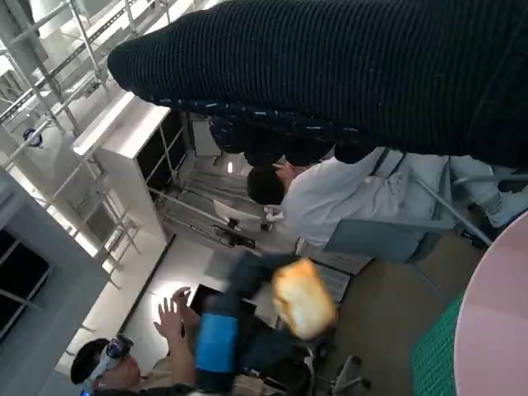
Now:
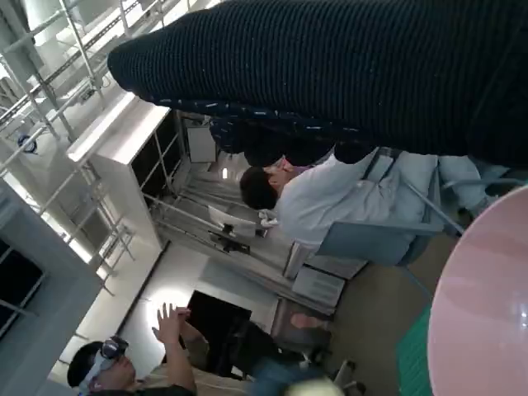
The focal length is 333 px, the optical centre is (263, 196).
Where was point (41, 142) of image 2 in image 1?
[47, 135]
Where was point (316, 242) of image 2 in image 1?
[323, 237]
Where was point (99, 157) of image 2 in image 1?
[104, 150]
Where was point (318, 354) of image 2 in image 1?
[323, 349]
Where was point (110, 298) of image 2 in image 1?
[115, 291]
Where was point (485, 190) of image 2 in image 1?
[498, 186]
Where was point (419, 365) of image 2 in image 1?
[435, 372]
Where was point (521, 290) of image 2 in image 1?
out of view
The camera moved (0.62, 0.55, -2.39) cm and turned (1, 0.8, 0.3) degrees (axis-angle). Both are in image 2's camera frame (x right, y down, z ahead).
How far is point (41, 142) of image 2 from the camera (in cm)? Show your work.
Match in image 1: (47, 135)
Lens distortion: small
Without the rotation = (47, 135) rotated by (-1, -0.8, -0.3) degrees = (41, 142)
Parallax in x = 41 - 41 = 0 px, too small to triangulate
Depth by eye ~ 253.8 cm
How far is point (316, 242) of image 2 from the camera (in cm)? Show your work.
Match in image 1: (323, 237)
Lens distortion: small
Without the rotation = (323, 237) rotated by (-1, -0.8, -0.3) degrees = (319, 243)
Parallax in x = 319 - 316 = 3 px, too small to triangulate
Depth by eye ~ 146.4 cm
